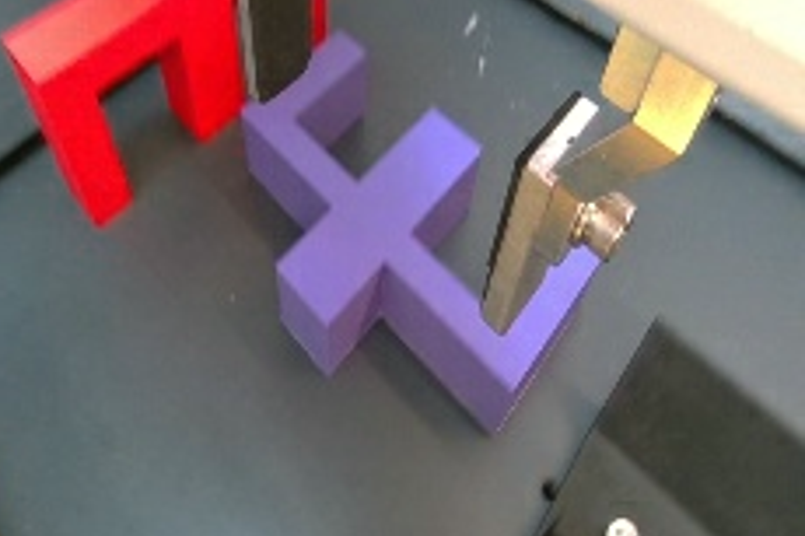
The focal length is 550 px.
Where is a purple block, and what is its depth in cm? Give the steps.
Position in the image: (365, 257)
Edges: (247, 109), (526, 379)
Size in pixels = sqrt((526 - 247)**2 + (379 - 109)**2) = 388 px
Actual size ~ 15.4 cm
Distance from the camera = focal length * actual size / size in pixels = 550 * 15.4 / 388 = 21.8 cm
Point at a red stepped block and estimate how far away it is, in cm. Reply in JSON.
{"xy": [173, 5], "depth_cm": 23.9}
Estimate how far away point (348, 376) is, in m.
0.234
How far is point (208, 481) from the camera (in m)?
0.213
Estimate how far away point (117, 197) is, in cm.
26.6
